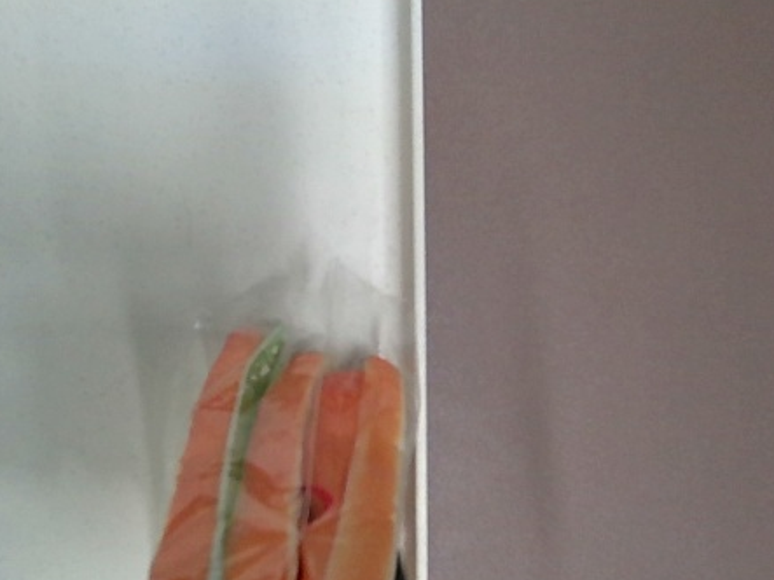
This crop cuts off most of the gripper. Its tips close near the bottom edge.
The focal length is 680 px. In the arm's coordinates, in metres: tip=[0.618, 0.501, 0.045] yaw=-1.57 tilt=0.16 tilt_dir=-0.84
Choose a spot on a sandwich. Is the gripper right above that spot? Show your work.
Sandwich: pixel (280, 537)
Spot straight below the gripper: (288, 576)
Error right in the picture ≈ -0.002 m
Error up in the picture ≈ 0.018 m
Picture right, in the arm's axes = (cos(yaw), sin(yaw)) = (cos(-1.57), sin(-1.57)) = (0.001, -1.000)
Picture up, in the arm's axes = (-sin(yaw), cos(yaw)) = (1.000, 0.001)
Move = error right × picture right + error up × picture up = -0.002 × (0.001, -1.000) + 0.018 × (1.000, 0.001) = (0.018, 0.002) m
New position = tip + move = (0.618, 0.501) + (0.018, 0.002) = (0.636, 0.503) m
Length of the move = √(0.018² + 0.002²) = 0.018 m
Lined up (within 0.02 m)? 0.018 < 0.02, so yes
